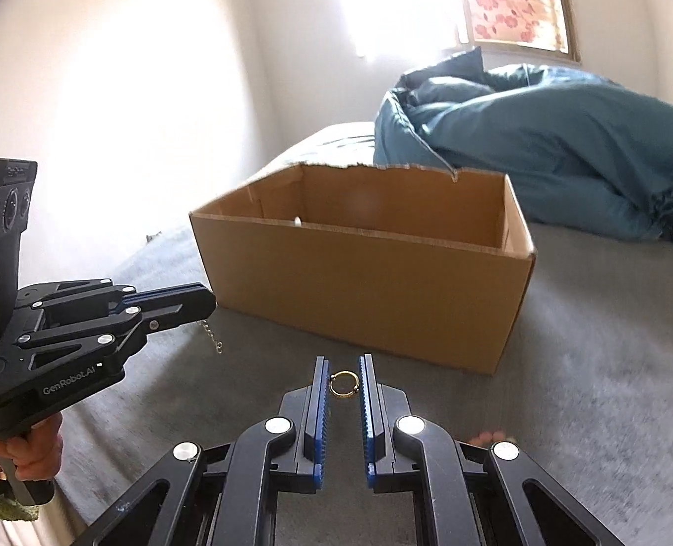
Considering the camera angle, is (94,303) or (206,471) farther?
(94,303)

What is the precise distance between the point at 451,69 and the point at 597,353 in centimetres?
86.4

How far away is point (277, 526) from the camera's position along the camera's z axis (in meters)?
0.13

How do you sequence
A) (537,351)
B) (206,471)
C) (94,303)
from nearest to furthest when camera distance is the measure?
(206,471)
(94,303)
(537,351)

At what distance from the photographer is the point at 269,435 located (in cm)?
7.1

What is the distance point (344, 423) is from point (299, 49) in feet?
7.14

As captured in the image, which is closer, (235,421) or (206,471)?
(206,471)

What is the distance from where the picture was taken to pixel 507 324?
0.18 metres

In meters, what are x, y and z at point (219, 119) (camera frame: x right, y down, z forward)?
(-0.675, -0.896, 1.507)

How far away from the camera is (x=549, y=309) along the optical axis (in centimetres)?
26.2

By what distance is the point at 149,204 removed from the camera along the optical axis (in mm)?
1186

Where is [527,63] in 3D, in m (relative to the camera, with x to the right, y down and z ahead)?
(1.123, -1.303, 1.233)

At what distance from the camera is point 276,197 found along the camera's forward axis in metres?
0.40

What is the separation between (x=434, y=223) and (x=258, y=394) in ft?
0.99

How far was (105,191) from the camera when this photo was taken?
3.172 ft

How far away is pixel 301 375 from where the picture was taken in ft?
0.79

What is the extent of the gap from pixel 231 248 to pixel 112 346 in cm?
17.5
